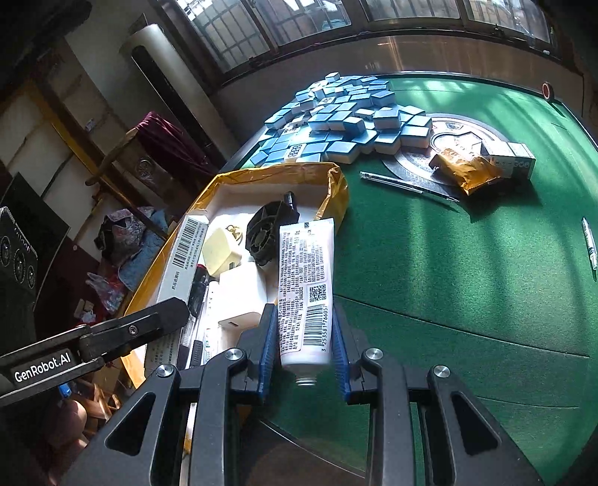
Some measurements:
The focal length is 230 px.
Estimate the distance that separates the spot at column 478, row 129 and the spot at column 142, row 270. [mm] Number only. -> 1632
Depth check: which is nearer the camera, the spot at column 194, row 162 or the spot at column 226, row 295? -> spot at column 226, row 295
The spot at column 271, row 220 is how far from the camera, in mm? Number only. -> 231
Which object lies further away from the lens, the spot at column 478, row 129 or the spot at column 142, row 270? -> spot at column 142, row 270
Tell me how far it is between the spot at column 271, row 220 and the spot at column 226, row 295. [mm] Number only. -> 87
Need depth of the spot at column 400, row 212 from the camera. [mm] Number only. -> 233
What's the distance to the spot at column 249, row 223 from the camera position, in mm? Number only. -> 265
